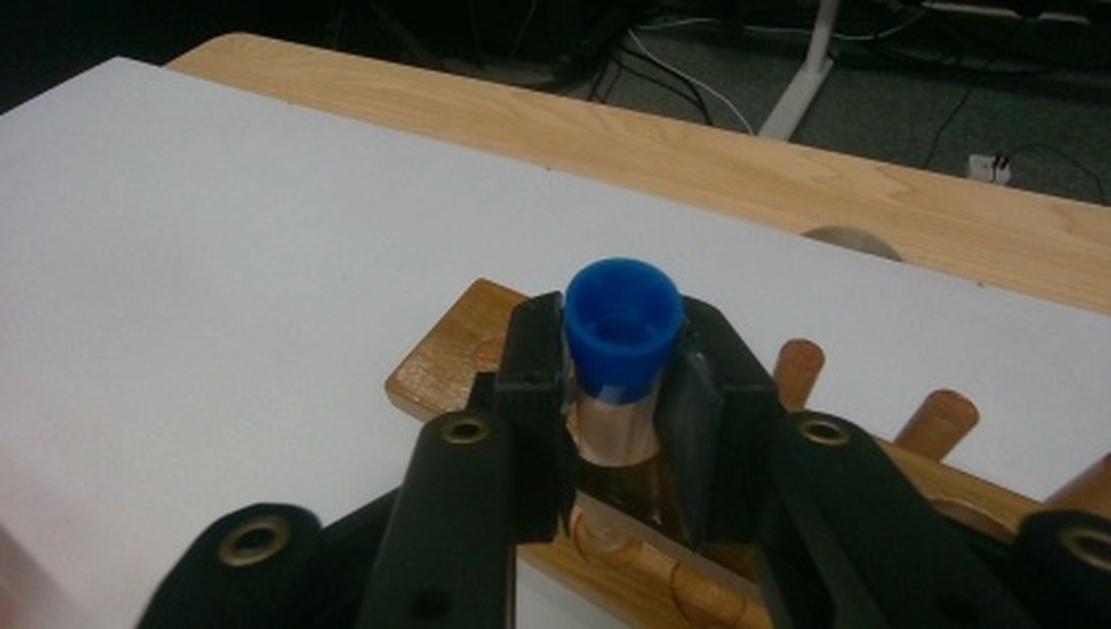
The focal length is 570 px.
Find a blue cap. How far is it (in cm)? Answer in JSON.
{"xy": [622, 305], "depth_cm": 9.1}
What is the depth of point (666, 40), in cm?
170.9
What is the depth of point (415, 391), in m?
0.117
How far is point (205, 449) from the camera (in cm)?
21.3
